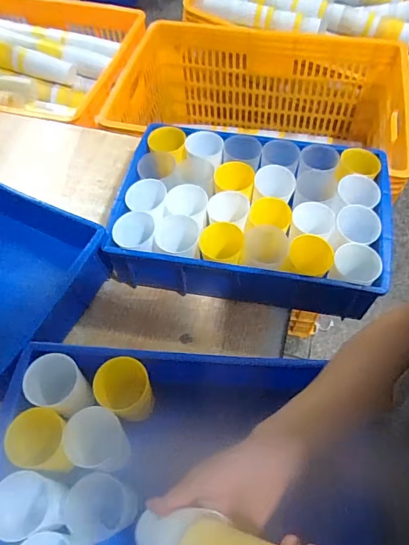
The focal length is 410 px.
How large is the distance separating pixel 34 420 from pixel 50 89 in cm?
91.6

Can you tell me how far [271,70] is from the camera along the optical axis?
110.4 cm

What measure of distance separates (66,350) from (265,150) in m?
0.426

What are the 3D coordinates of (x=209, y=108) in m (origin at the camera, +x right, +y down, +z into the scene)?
(0.015, -0.496, 1.258)

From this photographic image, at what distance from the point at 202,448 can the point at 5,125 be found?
741mm

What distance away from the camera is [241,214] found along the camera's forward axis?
625 mm

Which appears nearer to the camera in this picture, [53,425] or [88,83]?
[53,425]

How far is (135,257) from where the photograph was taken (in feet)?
1.917

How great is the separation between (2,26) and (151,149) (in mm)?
781

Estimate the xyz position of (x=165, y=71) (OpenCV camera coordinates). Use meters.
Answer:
(-0.110, -0.560, 1.163)

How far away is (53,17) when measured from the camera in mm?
1143

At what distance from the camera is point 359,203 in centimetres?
60.1

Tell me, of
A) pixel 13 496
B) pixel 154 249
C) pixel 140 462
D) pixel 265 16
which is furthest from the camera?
pixel 265 16

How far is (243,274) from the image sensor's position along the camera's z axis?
56.3 centimetres

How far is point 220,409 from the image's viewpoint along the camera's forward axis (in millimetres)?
508

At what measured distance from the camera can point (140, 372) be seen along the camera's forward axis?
0.489 metres

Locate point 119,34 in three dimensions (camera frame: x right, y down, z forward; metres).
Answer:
(-0.230, -0.646, 1.137)

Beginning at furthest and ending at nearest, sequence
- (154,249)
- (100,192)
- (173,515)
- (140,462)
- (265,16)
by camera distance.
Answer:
(265,16), (100,192), (154,249), (140,462), (173,515)

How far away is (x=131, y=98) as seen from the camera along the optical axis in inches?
40.56

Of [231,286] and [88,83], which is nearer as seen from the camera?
[231,286]

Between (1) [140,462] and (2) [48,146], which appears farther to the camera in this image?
(2) [48,146]

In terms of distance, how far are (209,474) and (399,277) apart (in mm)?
1341

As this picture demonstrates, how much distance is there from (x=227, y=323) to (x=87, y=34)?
956mm
